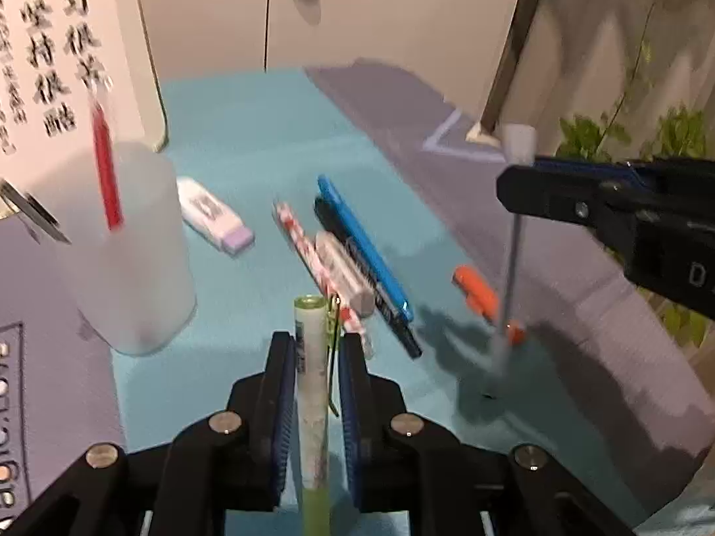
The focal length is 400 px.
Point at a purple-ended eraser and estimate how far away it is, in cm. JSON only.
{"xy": [214, 216], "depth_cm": 26.8}
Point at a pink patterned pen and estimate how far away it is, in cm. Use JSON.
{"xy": [299, 235], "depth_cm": 27.2}
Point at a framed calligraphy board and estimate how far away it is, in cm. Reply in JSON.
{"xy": [50, 64], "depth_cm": 25.2}
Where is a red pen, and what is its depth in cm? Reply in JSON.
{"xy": [105, 170], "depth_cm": 18.0}
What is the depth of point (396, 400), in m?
0.090
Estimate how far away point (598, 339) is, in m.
0.240
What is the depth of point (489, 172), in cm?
37.0
